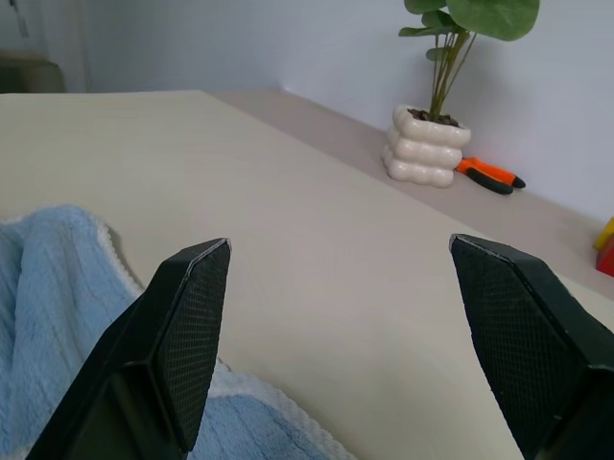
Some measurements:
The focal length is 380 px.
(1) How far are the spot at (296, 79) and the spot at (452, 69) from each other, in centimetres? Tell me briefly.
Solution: approx 38.0 centimetres
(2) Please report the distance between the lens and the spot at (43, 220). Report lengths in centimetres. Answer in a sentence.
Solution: It's about 25.0 centimetres away.
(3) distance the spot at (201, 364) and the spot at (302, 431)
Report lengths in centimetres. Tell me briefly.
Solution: 10.2 centimetres or so.
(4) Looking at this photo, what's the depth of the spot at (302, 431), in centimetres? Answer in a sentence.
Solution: Its depth is about 15.9 centimetres.
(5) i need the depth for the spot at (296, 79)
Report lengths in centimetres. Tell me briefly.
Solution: Roughly 76.2 centimetres.
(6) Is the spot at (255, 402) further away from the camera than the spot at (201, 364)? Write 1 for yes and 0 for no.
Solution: 1
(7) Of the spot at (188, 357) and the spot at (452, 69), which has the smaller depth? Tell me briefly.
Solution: The spot at (188, 357), it seems.
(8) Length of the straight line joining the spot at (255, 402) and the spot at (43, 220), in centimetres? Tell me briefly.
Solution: Approximately 19.2 centimetres.
